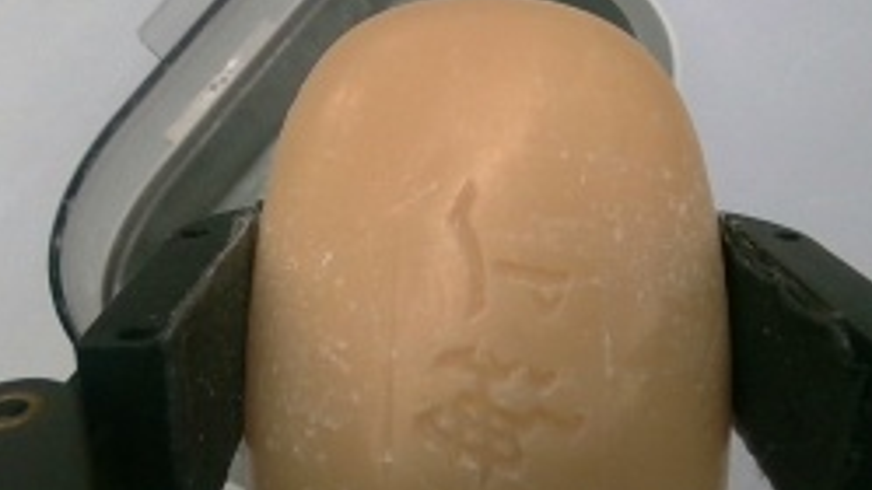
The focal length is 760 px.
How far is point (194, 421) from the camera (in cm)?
7.9
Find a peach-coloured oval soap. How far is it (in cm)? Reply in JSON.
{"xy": [488, 316], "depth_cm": 8.1}
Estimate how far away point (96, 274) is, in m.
0.147
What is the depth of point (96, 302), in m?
0.147
